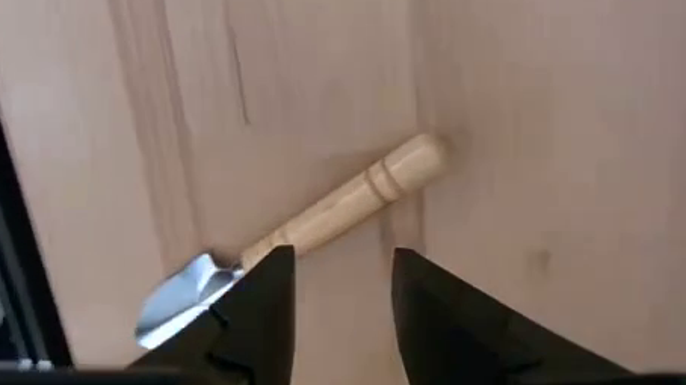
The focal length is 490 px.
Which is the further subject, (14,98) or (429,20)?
(14,98)

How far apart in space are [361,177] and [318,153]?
0.020m

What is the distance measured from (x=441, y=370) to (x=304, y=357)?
0.502ft

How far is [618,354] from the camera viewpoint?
20.2cm

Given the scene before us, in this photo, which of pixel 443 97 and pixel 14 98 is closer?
pixel 443 97

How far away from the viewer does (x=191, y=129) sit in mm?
196

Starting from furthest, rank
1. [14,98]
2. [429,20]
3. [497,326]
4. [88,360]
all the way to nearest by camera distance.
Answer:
[88,360] > [14,98] > [429,20] > [497,326]

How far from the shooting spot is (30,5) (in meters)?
0.189

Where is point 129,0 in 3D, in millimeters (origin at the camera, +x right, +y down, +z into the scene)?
(-84, -75, 184)

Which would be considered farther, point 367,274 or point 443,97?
point 367,274

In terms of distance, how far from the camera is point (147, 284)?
222 millimetres

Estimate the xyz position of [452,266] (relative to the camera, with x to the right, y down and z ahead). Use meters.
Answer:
(0.043, 0.029, 0.199)

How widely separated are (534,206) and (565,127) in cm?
3.1

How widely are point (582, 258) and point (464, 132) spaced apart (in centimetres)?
6.6

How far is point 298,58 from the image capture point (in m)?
0.183

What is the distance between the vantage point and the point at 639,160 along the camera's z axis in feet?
0.585

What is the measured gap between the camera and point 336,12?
17.6 cm

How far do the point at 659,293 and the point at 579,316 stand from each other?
0.095 ft

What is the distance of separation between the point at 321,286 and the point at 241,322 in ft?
0.466

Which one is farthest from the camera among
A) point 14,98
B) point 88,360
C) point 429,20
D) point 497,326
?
point 88,360

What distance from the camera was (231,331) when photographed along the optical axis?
6.6 centimetres

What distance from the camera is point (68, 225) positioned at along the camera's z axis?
218 mm

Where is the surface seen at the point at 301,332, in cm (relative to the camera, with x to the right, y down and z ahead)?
(-1.9, 6.2, 21.8)
